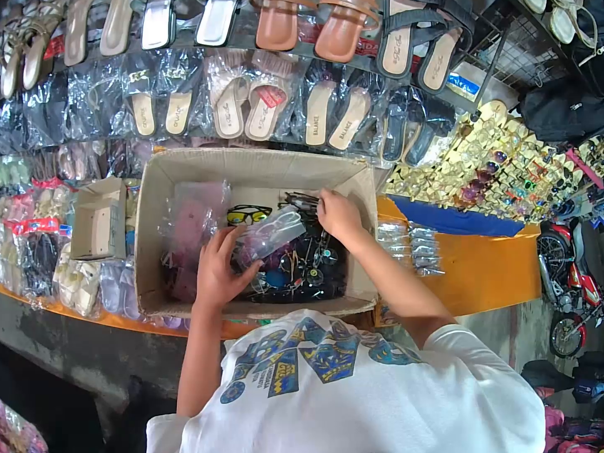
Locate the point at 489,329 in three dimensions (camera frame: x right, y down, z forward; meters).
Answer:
(1.598, 0.874, 1.630)

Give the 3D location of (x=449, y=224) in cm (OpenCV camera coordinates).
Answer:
(70.2, -1.8, 108.1)

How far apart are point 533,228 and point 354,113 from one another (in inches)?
63.10

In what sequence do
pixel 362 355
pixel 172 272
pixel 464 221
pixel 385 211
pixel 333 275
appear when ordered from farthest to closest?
pixel 464 221 → pixel 385 211 → pixel 333 275 → pixel 172 272 → pixel 362 355

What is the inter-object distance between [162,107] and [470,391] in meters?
0.671

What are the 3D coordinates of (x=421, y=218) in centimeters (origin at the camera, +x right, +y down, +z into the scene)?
(53.1, -4.0, 106.0)

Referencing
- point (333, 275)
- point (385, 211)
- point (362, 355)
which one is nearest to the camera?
point (362, 355)

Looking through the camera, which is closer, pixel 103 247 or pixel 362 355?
pixel 362 355

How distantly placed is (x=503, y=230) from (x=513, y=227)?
0.332 ft

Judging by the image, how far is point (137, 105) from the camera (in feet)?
1.435

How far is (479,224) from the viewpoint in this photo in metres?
1.099

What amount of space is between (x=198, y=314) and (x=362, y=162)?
48.5 centimetres

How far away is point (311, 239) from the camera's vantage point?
0.685 metres

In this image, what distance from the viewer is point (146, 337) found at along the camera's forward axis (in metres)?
1.244

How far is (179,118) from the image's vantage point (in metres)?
0.479

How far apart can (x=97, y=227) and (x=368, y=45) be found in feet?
2.904

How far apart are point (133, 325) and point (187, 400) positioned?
448mm

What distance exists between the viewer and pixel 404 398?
6.69 inches

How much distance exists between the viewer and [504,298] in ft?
3.492

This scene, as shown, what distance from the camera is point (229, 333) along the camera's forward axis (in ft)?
2.455

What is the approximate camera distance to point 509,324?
1.723 metres

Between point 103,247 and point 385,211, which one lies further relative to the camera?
point 385,211
